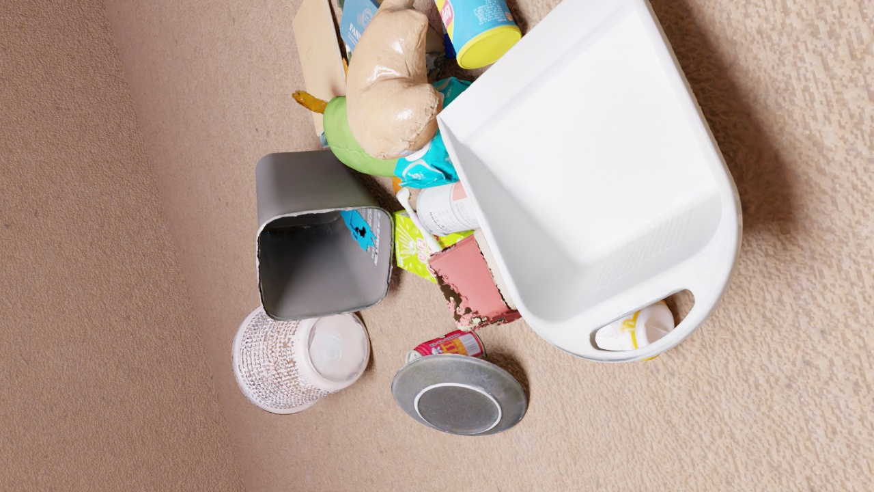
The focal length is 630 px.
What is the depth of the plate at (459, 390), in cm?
81.0
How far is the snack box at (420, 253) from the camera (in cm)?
87.2
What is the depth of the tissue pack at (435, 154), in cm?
73.9
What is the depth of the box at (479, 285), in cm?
65.6
